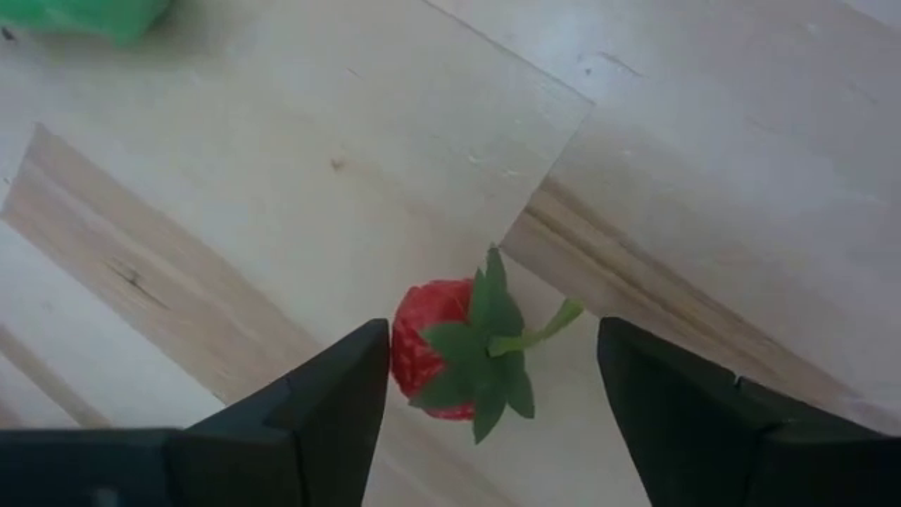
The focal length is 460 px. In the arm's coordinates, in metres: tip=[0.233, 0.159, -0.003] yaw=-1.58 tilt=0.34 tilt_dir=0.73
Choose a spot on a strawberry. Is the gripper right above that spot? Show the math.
Strawberry: at (448, 354)
Spot straight below the gripper: (497, 334)
Error right in the picture ≈ -0.009 m
Error up in the picture ≈ -0.002 m
Picture right, in the arm's axes = (cos(yaw), sin(yaw)) = (cos(-1.58), sin(-1.58)) = (-0.009, -1.000)
Picture up, in the arm's axes = (-sin(yaw), cos(yaw)) = (1.000, -0.009)
Move = error right × picture right + error up × picture up = -0.009 × (-0.009, -1.000) + (-0.002) × (1.000, -0.009) = (-0.002, 0.009) m
Target = tip + move = (0.233, 0.159) + (-0.002, 0.009) = (0.231, 0.168) m
Length of the move = √((-0.002)² + 0.009²) = 0.009 m
Lined up (within 0.02 m)? 0.009 < 0.02, so yes
